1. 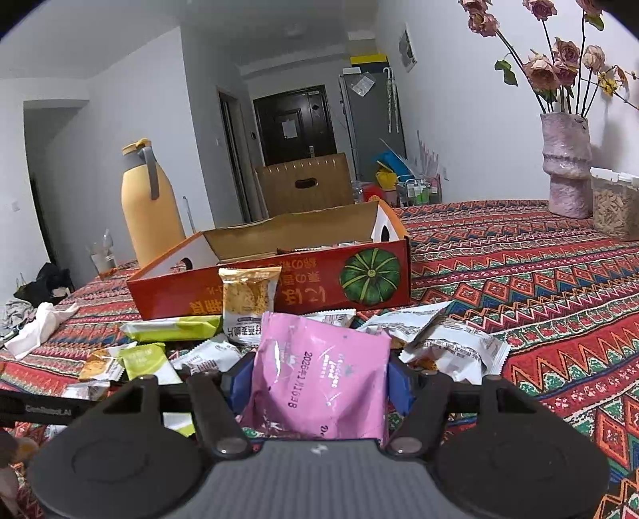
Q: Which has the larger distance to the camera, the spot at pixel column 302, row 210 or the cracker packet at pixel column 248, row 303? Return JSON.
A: {"value": "spot at pixel column 302, row 210"}
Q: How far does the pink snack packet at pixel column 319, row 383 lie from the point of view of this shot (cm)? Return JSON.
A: {"value_cm": 11.8}
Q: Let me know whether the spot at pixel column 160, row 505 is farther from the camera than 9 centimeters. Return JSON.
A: {"value": false}
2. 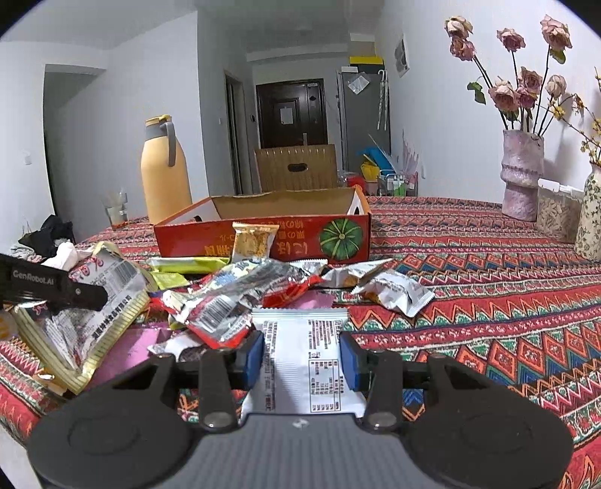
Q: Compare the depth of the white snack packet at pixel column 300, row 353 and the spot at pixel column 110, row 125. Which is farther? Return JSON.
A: {"value": "spot at pixel column 110, row 125"}
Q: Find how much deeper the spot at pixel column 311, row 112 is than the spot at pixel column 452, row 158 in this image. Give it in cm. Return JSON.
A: {"value_cm": 299.7}
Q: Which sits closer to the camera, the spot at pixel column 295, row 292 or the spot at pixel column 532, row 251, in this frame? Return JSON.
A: {"value": "spot at pixel column 295, row 292"}
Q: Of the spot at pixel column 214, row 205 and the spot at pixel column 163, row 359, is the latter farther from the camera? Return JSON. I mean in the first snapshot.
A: {"value": false}
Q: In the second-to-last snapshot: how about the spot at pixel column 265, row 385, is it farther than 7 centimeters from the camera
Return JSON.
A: {"value": true}
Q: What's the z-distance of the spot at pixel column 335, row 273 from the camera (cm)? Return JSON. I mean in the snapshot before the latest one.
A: {"value_cm": 27.8}
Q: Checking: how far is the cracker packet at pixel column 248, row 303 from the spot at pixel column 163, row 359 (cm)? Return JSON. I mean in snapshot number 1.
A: {"value_cm": 9.5}
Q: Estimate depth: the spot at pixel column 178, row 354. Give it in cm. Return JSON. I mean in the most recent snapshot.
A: {"value_cm": 18.3}
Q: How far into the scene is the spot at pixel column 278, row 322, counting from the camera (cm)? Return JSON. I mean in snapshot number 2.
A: {"value_cm": 14.8}
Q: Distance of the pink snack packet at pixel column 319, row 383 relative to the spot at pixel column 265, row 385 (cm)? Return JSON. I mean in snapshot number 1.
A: {"value_cm": 2.4}
